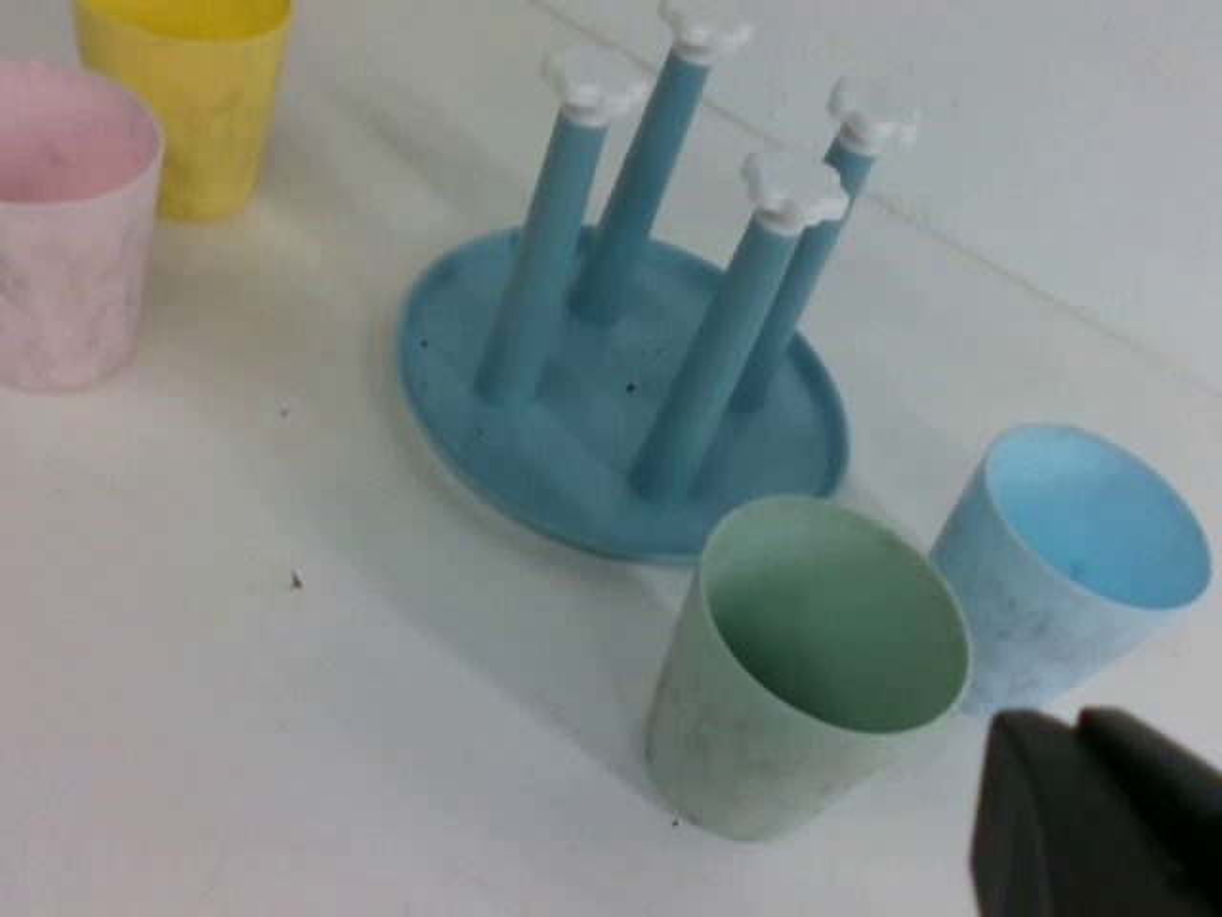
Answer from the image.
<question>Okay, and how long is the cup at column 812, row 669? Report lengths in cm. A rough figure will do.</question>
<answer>10 cm</answer>
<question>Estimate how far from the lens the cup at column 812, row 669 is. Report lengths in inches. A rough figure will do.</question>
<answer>14 in</answer>
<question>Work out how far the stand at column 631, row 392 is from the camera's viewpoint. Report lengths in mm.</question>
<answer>475 mm</answer>
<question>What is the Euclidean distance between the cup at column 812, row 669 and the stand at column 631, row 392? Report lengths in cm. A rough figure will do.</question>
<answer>16 cm</answer>
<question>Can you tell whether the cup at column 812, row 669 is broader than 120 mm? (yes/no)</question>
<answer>no</answer>
